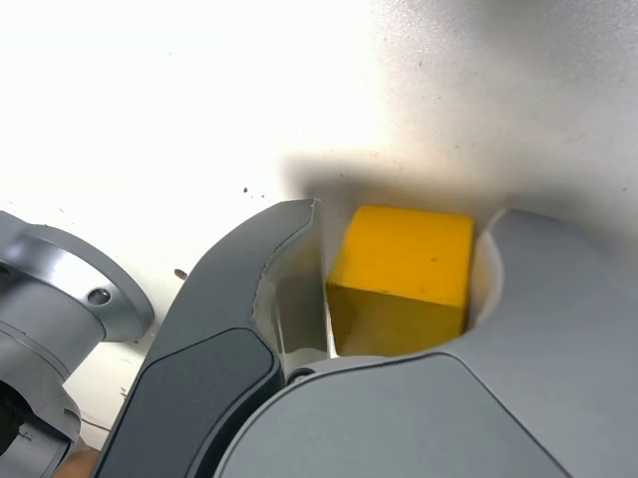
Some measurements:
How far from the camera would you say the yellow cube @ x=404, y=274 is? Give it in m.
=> around 0.113 m
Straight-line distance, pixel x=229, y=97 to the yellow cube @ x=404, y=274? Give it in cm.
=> around 8.3 cm
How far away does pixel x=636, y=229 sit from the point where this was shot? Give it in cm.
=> around 11.5 cm
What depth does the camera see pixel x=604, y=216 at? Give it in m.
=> around 0.115 m
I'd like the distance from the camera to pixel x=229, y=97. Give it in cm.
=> around 13.3 cm
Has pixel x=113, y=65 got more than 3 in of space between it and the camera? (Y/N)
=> Y
